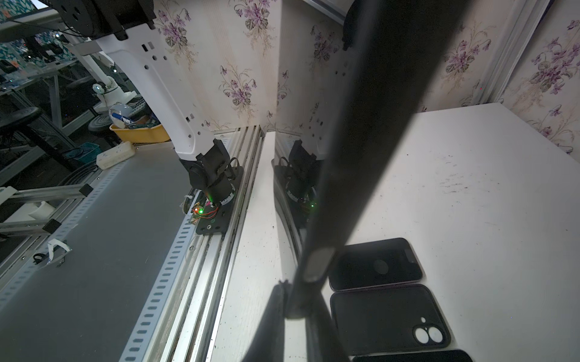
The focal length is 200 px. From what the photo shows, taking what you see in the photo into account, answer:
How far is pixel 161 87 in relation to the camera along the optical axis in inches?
12.52

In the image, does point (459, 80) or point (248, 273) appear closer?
point (248, 273)

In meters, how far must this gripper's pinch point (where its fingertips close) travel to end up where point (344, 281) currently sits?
0.275

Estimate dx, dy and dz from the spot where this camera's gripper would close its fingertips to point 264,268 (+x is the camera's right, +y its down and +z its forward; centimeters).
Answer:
(-5.3, 10.6, 28.3)

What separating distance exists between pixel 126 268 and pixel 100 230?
0.169 meters

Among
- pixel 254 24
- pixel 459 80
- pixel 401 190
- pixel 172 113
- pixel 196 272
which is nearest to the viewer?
pixel 172 113

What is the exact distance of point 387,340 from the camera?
277 mm

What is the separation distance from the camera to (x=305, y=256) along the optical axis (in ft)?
0.206

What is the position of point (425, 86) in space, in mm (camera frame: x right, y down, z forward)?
(23, -15, 36)

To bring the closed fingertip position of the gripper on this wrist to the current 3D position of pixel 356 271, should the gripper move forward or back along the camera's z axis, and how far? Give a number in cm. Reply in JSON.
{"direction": "forward", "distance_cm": 24.6}

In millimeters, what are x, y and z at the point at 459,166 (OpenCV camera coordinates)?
(375, -27, 461)

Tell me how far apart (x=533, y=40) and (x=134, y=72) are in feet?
2.956

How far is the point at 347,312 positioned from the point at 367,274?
0.064 meters

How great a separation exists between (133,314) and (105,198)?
399 mm

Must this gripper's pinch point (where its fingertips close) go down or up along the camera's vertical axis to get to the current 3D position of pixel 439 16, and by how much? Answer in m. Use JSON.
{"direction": "up", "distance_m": 0.073}

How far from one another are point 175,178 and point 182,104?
1.066ft

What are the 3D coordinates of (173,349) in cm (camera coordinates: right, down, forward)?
(-19.0, 25.1, 31.9)

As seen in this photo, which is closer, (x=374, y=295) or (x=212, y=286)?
(x=374, y=295)

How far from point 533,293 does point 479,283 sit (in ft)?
0.206

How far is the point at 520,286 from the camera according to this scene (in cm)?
29.6

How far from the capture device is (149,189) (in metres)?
0.589

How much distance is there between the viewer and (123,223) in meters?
0.516

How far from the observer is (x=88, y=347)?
34.0cm

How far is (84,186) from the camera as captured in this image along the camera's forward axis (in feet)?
2.059

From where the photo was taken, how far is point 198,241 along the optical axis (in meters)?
0.443

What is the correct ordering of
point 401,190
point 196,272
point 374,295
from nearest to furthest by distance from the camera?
1. point 374,295
2. point 196,272
3. point 401,190

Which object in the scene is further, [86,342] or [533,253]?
[86,342]
